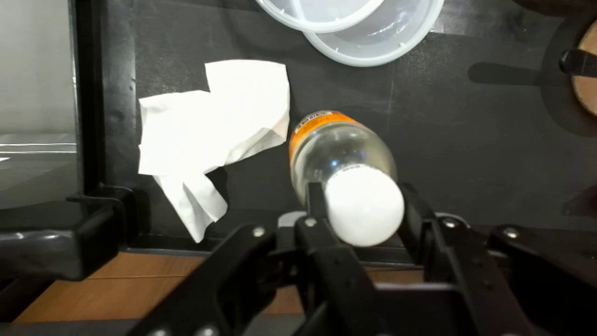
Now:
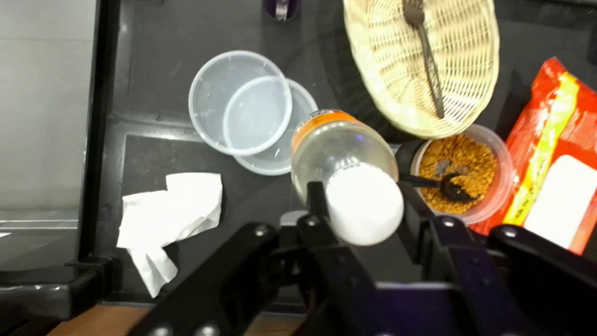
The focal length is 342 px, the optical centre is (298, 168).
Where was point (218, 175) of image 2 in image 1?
[282, 66]
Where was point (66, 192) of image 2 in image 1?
[68, 113]
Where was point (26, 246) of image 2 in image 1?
[27, 172]
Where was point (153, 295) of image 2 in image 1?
[196, 239]
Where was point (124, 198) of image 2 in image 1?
[141, 101]
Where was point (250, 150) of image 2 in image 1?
[331, 25]
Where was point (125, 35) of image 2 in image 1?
out of view
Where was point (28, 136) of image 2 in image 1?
[14, 46]
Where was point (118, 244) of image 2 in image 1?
[140, 170]
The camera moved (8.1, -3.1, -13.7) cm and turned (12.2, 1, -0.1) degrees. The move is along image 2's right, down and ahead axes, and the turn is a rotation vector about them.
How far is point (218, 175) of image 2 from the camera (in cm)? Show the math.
Match in image 1: (282, 66)
Lens distortion: small
Without the rotation = (282, 66) rotated by (-12.2, -1, 0.1) degrees = (277, 142)
Parallax in x = 277 − 218 = 59 px
Pixels from centre = 277 − 298 = -21 px
Depth = (focal length × move right − pixels from centre × move ahead) ÷ parallax = (342 × 8.1 − (-21) × (-13.7)) ÷ 59 = (2770.2 − 287.7) ÷ 59 = 2482.5 ÷ 59 = 42.1 cm
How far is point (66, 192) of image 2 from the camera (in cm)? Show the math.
Match in image 1: (68, 113)
Lens distortion: small
Without the rotation = (68, 113) rotated by (-12.2, -1, 0.1) degrees = (62, 186)
Parallax in y = 186 − 192 = -6 px, too small to triangulate
Estimated depth ≈ 121.4 cm
